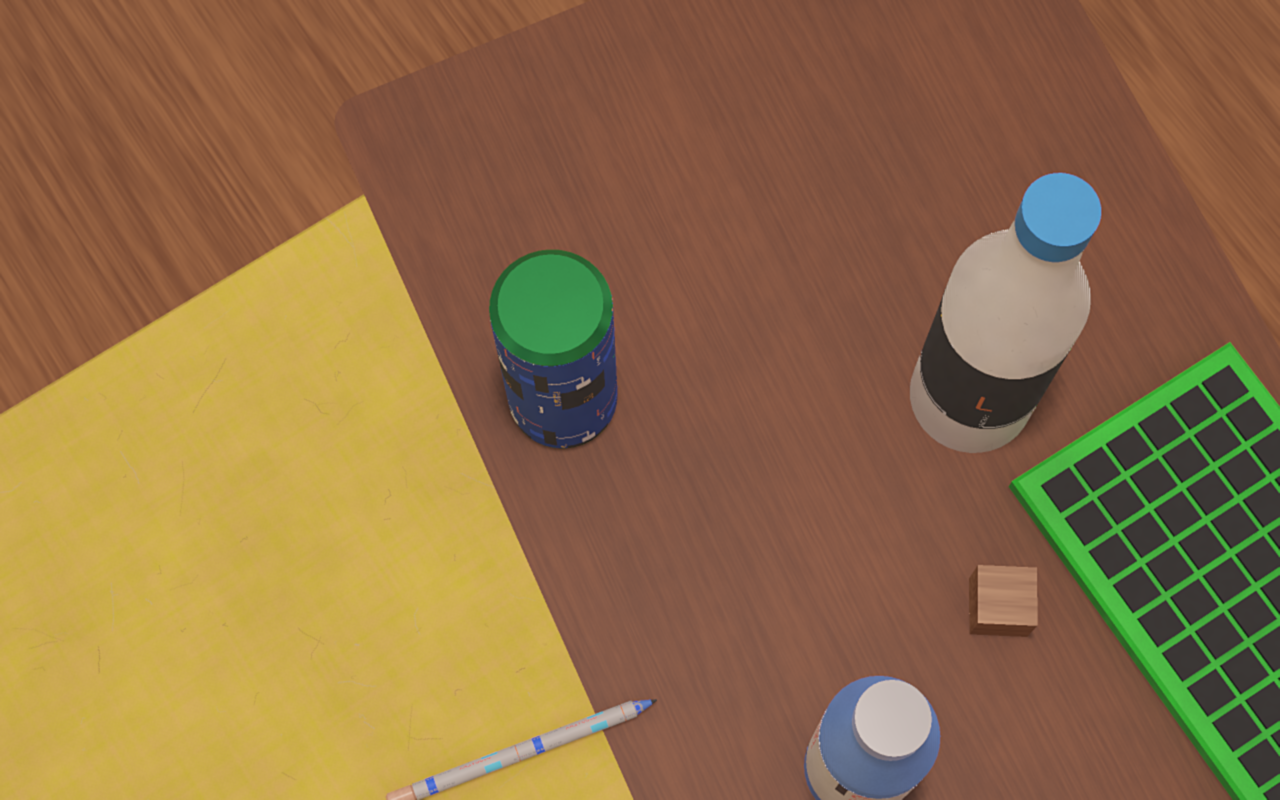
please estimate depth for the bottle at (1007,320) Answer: Approx. 0.842 metres.
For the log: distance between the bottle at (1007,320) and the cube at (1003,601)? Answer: Approx. 0.161 metres.
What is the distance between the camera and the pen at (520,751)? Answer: Approx. 0.942 metres.
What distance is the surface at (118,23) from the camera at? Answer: Approx. 1.738 metres.
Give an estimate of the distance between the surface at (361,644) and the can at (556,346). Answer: Approx. 0.194 metres.
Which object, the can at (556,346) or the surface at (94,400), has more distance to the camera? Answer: The surface at (94,400).
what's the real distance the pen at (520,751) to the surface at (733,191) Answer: Approx. 0.300 metres.
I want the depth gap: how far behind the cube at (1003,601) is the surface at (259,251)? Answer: Approx. 0.733 metres.
